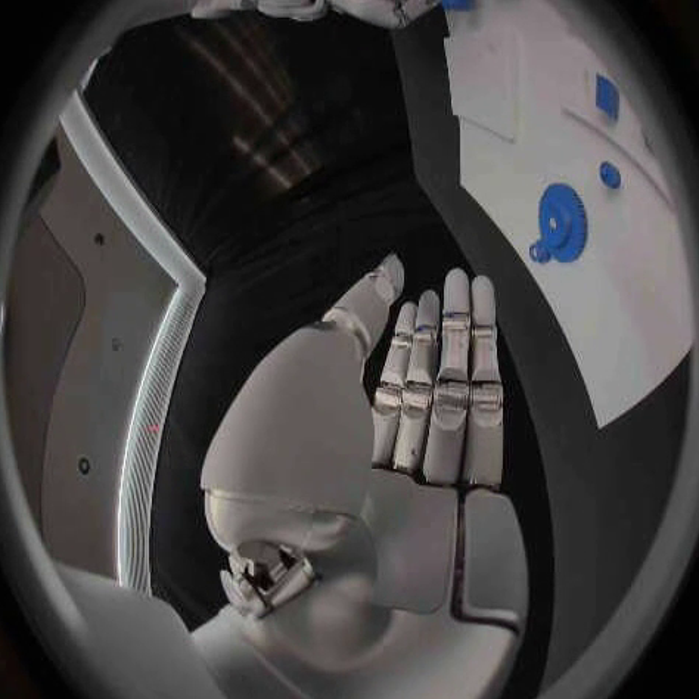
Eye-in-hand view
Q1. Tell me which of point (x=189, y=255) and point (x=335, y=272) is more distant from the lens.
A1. Point (x=189, y=255)

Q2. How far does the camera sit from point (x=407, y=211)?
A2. About 44.1 inches

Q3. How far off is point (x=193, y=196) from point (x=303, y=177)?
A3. About 31.4 inches

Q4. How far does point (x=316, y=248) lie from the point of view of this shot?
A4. About 48.8 inches

